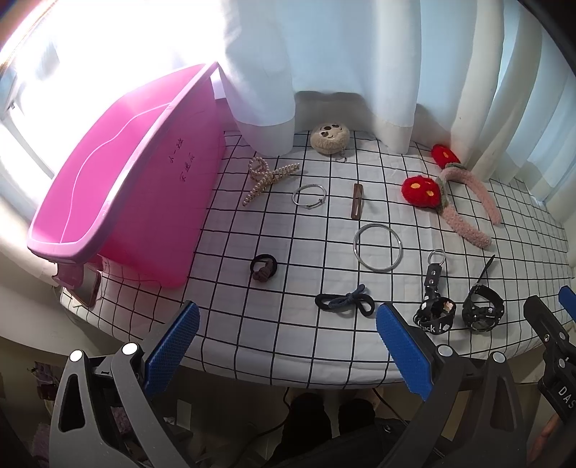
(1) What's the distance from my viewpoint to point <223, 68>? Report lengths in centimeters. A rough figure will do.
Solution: 23 centimetres
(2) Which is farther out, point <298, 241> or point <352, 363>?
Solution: point <298, 241>
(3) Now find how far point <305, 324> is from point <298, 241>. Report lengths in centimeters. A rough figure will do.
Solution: 11 centimetres
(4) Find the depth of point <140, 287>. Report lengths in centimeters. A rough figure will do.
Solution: 29 centimetres
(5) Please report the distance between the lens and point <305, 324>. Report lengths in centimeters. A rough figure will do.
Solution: 25 centimetres
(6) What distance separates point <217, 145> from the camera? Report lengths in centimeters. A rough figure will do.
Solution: 35 centimetres
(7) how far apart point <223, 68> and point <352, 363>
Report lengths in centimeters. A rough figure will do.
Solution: 43 centimetres
